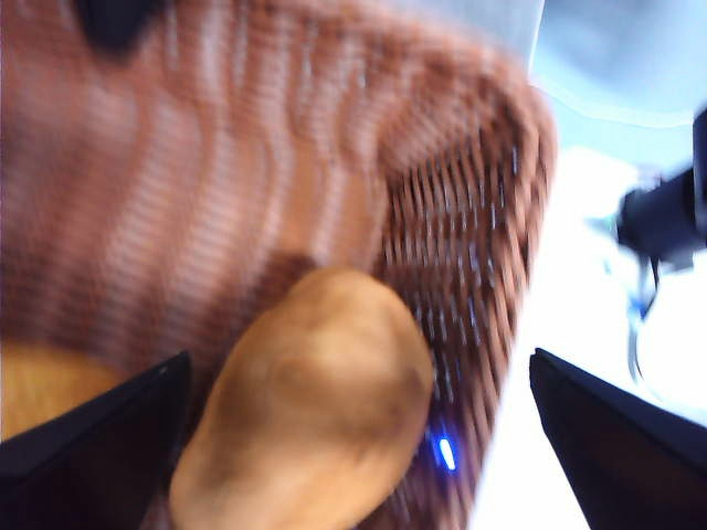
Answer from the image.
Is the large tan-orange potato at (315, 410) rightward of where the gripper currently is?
nope

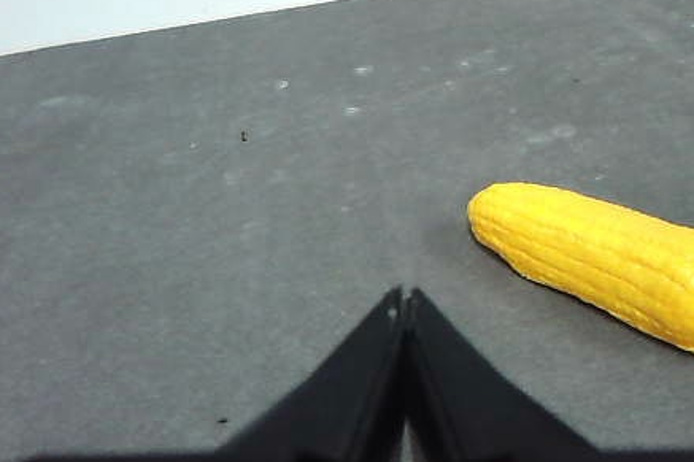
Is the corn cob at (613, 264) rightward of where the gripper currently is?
yep

